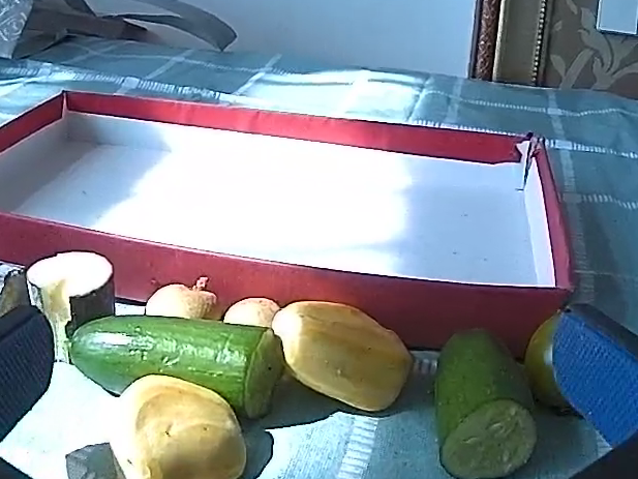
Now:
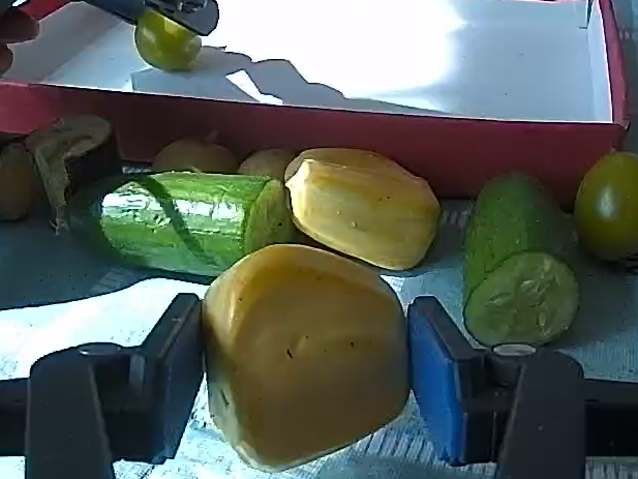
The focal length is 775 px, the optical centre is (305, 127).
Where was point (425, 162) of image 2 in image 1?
[393, 317]
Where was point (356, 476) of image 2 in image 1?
out of view
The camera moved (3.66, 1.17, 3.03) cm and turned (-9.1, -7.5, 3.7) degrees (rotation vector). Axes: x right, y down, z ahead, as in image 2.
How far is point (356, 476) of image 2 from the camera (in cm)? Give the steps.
Same point in image 1: out of view, so can't triangulate
Estimated depth ≈ 17.6 cm
